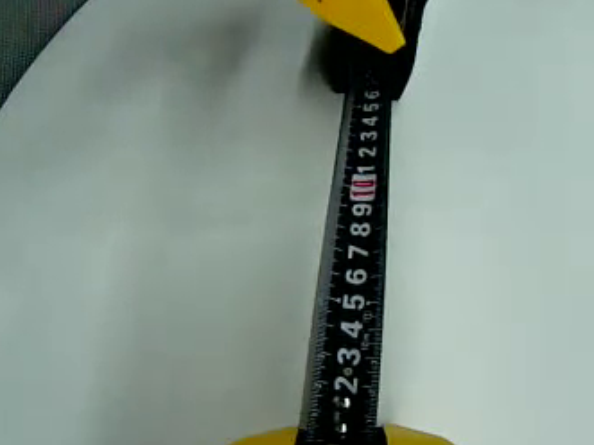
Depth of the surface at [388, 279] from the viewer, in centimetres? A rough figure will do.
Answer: 15 cm
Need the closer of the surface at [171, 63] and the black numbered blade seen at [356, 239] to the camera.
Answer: The black numbered blade seen at [356, 239]
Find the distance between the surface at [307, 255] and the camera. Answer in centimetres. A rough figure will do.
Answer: 16 cm
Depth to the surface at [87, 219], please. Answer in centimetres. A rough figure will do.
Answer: 18 cm
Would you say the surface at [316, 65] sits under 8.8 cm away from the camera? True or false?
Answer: False
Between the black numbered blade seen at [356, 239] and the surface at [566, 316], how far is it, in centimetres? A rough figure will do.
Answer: 10 cm
